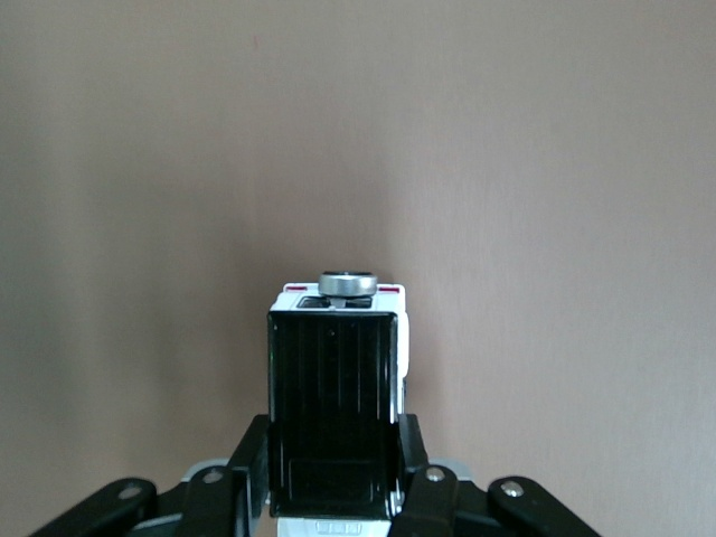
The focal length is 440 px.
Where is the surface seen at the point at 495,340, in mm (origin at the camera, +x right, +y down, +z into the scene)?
(55, 28, 180)

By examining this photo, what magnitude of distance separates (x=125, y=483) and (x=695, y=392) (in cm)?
21.0

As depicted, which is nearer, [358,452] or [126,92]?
[358,452]

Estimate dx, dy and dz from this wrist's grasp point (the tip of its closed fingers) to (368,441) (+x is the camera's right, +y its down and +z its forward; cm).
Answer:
(1.3, -0.8, -2.4)

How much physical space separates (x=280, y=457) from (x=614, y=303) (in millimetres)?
144

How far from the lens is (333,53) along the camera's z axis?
0.18m

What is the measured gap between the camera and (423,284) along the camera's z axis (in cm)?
17.9

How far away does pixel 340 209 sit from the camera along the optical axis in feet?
0.59

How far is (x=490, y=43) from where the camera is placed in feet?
0.57

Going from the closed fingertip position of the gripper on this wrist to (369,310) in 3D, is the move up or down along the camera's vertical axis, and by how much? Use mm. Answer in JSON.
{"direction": "up", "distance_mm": 50}

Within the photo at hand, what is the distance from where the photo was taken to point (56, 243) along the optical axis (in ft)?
0.60

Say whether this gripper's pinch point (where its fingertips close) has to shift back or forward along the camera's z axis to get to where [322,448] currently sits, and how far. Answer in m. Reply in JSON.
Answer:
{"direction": "back", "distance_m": 0.023}

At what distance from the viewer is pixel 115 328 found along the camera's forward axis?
0.18 meters

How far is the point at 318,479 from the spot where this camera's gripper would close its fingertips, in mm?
24

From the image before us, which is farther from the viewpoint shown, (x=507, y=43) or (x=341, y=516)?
(x=507, y=43)

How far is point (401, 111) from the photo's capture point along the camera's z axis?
176 mm

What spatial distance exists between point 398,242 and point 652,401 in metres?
0.12

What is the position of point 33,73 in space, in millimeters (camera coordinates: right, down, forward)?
(-137, -84, 180)

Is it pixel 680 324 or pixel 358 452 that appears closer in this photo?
pixel 358 452

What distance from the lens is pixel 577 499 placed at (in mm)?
183

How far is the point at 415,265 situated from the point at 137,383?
0.13 m

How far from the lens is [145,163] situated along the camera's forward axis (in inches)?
7.09

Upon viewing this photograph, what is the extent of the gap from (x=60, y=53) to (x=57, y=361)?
0.13m

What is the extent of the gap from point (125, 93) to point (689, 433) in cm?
27.5

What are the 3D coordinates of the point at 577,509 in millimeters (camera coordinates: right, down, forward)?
(92, 100, 183)
